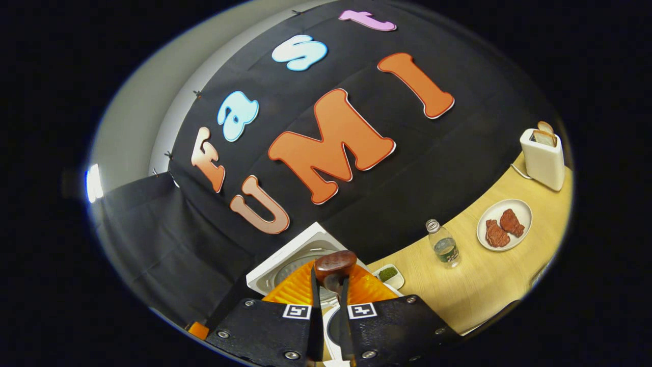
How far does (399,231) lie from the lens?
58.7 centimetres

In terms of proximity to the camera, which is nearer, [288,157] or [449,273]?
[449,273]

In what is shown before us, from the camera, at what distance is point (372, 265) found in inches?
25.05

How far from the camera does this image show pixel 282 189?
2.031 feet

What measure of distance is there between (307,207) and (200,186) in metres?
0.70

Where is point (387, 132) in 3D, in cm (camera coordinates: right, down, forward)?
(18.9, -19.8, 46.5)

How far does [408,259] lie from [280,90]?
0.85m

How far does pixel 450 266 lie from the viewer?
1.081ft

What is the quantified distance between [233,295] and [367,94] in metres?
1.13

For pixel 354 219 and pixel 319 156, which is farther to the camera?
pixel 354 219

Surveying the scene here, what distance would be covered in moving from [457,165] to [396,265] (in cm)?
48.4

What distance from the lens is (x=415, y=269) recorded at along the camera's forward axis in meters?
0.44

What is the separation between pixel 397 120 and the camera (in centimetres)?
44.3

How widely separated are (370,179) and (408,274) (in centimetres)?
40.8

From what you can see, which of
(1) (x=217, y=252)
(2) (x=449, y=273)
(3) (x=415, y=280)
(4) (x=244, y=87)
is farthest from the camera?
(1) (x=217, y=252)

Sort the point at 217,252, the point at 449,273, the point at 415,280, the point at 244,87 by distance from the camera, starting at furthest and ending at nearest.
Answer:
the point at 217,252 → the point at 244,87 → the point at 415,280 → the point at 449,273

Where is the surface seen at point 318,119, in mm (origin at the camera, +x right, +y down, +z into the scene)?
(-29, -251, 489)

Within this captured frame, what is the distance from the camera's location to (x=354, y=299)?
0.231 feet

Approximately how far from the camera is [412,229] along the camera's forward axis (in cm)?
57.1

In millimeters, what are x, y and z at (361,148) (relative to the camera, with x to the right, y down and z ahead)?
(110, -141, 499)

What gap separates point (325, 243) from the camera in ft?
0.94

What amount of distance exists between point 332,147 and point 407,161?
0.25 metres

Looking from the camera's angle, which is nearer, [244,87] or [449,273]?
[449,273]
